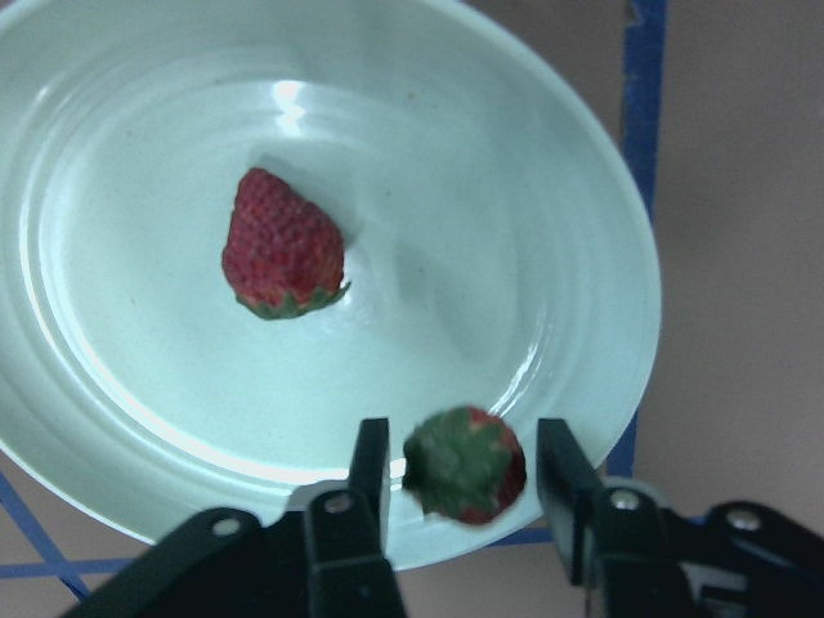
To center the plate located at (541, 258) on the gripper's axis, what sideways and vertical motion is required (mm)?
Right 21 millimeters and up 49 millimeters.

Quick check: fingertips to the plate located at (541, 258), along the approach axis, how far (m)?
About 0.021 meters.

